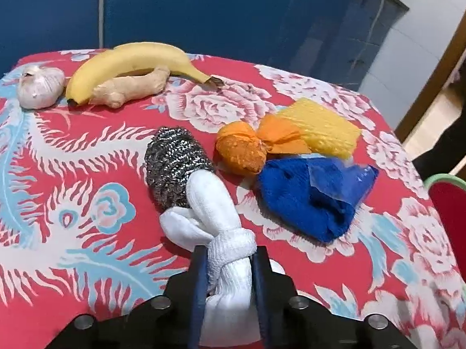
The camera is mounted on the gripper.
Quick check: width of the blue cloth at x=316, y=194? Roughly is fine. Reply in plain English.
Close to 70 millimetres.
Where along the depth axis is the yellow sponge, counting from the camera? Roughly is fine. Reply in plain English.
209 millimetres from the camera.
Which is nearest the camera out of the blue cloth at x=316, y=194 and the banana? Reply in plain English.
It looks like the blue cloth is nearer.
